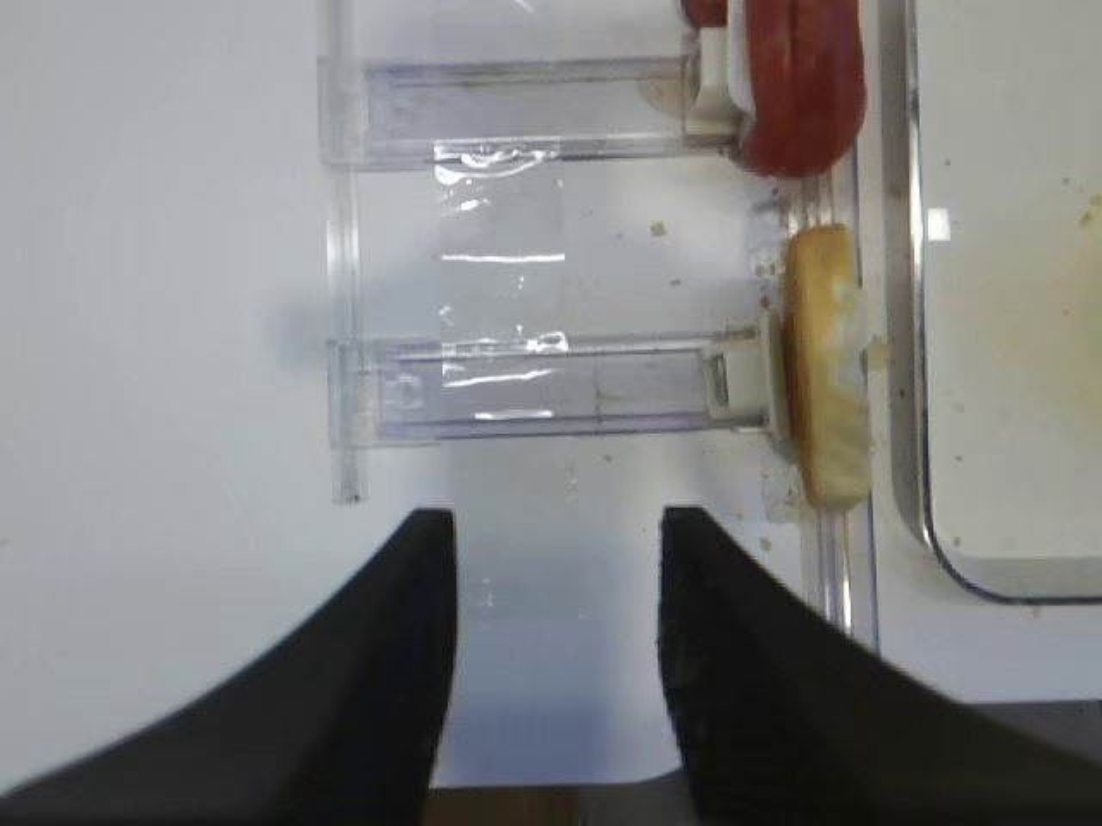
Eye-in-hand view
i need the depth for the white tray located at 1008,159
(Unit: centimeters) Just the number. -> 29.7
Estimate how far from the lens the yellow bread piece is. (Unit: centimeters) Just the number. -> 21.4
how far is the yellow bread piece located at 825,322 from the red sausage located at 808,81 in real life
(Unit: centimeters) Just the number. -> 7.6
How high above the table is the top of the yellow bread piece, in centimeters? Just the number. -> 8.8
